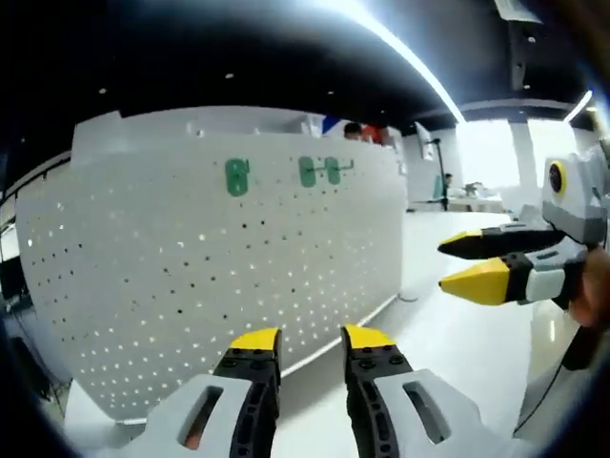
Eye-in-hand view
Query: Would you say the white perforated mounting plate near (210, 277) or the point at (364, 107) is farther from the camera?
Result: The point at (364, 107) is farther.
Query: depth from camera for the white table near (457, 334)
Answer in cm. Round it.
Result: I'd say 27 centimetres.
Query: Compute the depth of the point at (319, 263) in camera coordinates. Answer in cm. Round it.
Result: It's roughly 30 centimetres from the lens.
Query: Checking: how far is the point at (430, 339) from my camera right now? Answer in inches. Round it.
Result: About 12 inches.
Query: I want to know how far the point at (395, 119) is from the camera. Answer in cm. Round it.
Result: Depth: 385 centimetres.
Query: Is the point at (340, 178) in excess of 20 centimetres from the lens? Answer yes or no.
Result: yes
